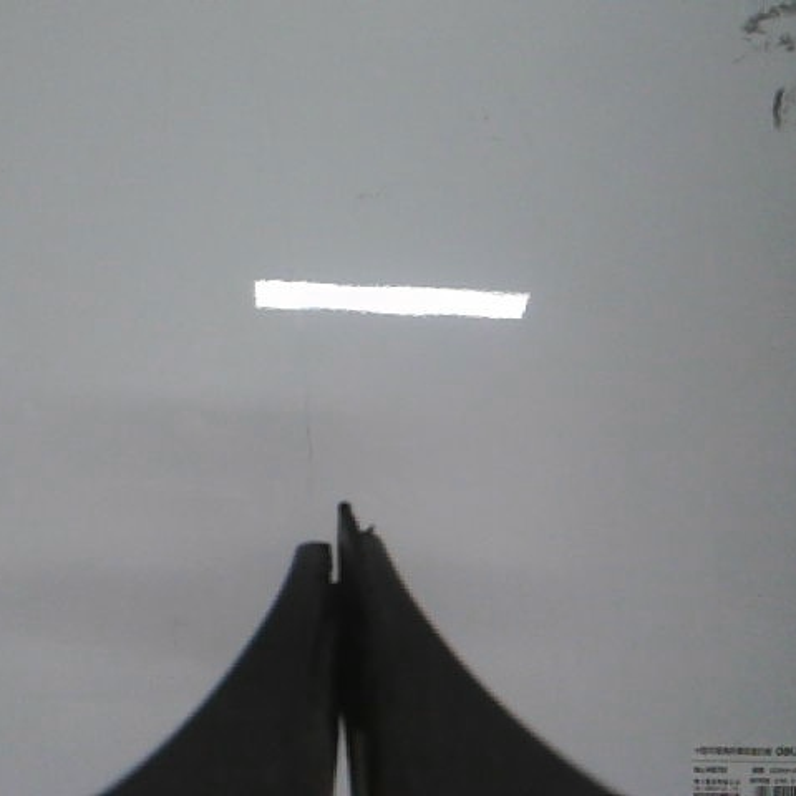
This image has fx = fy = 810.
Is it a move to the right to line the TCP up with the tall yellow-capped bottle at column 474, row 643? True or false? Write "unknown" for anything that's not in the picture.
unknown
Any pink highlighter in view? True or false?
False
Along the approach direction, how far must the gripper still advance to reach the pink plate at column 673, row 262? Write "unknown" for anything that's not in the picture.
unknown
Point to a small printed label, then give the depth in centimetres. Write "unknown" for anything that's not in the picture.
column 773, row 773, 30.5 centimetres
